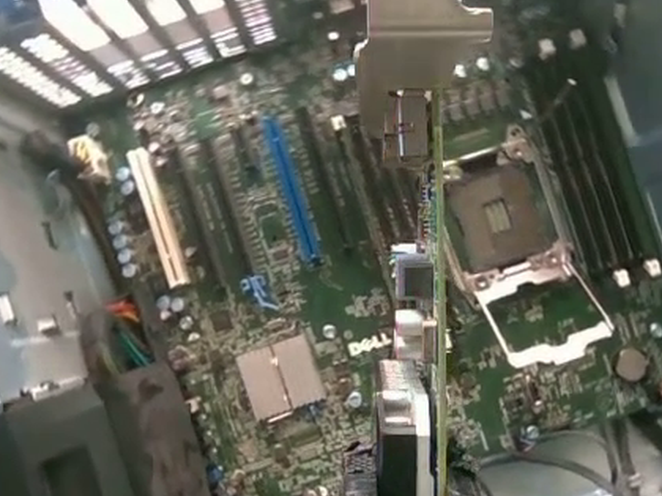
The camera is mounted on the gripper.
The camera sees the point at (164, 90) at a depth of 40 centimetres.
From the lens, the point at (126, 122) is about 40 centimetres away.
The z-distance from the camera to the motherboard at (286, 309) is 39 centimetres.
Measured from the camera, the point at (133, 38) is 34 centimetres away.
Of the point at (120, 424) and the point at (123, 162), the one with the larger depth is the point at (123, 162).
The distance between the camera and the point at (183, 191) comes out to 39 centimetres.
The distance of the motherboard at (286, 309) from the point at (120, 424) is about 13 centimetres.
